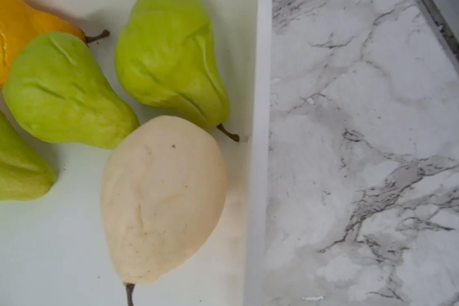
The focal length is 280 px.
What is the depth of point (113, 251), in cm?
14.7
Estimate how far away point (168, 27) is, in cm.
16.5
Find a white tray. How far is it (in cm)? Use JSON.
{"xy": [258, 55], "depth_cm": 14.7}
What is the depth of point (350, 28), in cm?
21.7
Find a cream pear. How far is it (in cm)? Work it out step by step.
Position in the image: (163, 200)
Edges: (108, 250), (214, 138)
Size in pixels = sqrt((214 - 108)**2 + (250 - 138)**2) = 154 px
Real size ~ 7.8 cm
Distance from the camera = focal length * real size / size in pixels = 280 * 7.8 / 154 = 14.2 cm
